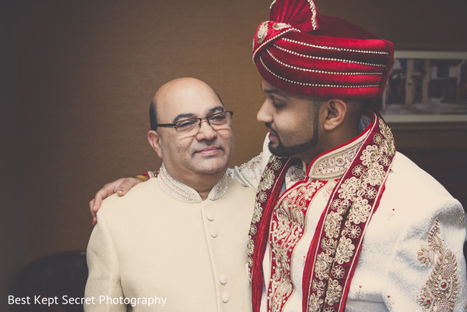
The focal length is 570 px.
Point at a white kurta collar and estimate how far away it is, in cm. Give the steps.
Location: (187, 190)
Edge pixels: (159, 183), (224, 193)
Size in the image = √((224 − 159)² + (193 − 183)²) = 66 px
Actual size ≈ 12.8 cm
Depth = focal length × actual size / size in the image = 570 × 12.8 / 66 = 110.5 cm
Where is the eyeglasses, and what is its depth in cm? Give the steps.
Location: (193, 122)
Edge pixels: (158, 126), (231, 118)
Size in the image = √((231 − 158)² + (126 − 118)²) = 73 px
Actual size ≈ 14.1 cm
Depth = focal length × actual size / size in the image = 570 × 14.1 / 73 = 110.1 cm
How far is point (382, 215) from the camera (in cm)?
87.8
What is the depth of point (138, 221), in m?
1.079
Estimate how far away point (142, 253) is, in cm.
104.9
